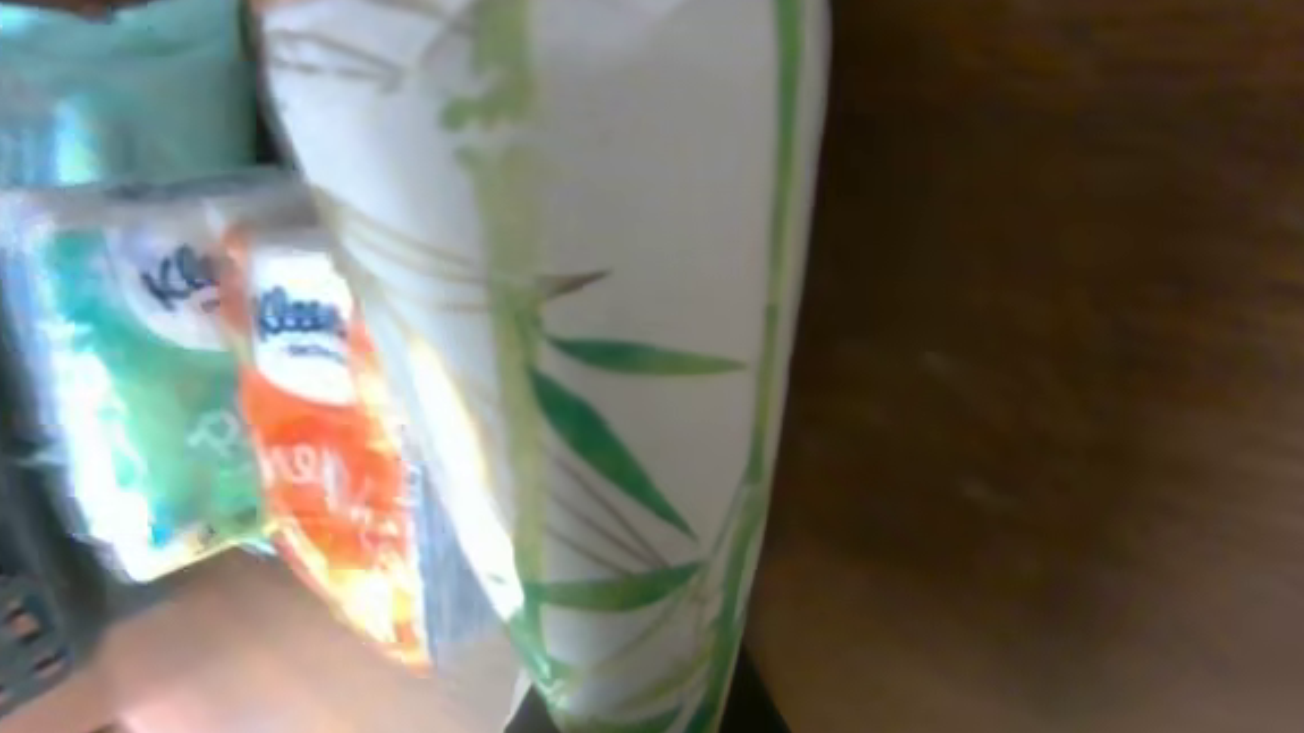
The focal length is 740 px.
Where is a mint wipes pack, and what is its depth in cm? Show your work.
Location: (134, 366)
Edge pixels: (146, 187), (179, 567)
Size in the image = √((179 - 146)² + (567 - 187)²) = 381 px
Physical size ≈ 7.1 cm
Distance from the camera = focal length · physical size / size in the image = 740 · 7.1 / 381 = 13.8 cm
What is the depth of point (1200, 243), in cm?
6.0
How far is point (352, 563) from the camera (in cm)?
12.8
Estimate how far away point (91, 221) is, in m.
0.121
